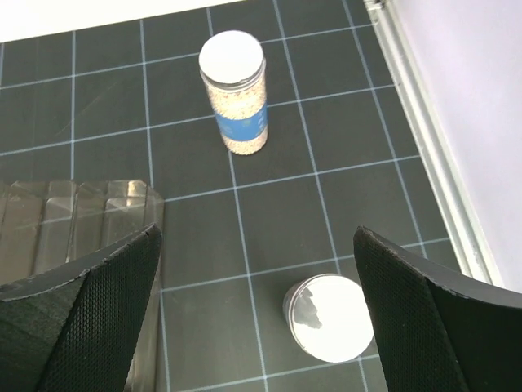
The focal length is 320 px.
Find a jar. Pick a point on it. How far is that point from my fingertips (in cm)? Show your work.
Where the fingertips would meet: pixel (256, 234), depth: about 14.9 cm
Jar: pixel (232, 63), depth: about 28.4 cm
Ahead = object depth - fingertip depth = 28.4 - 14.9 = 13.5 cm
Right of the fingertips: about -2.3 cm
Down from the fingertips: about -13.6 cm
Total distance = sqrt(ahead^2 + right^2 + down^2) = sqrt(13.5^2 + (-2.3)^2 + (-13.6)^2) = 19.3 cm
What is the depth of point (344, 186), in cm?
39.9
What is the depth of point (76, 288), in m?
0.083
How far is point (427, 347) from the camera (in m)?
0.084
